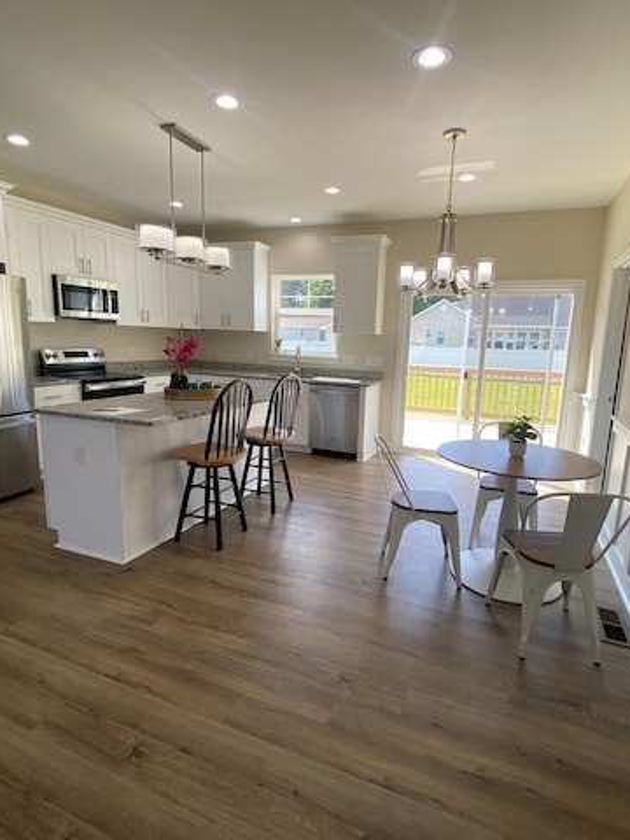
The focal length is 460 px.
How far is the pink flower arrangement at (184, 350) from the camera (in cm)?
330.0
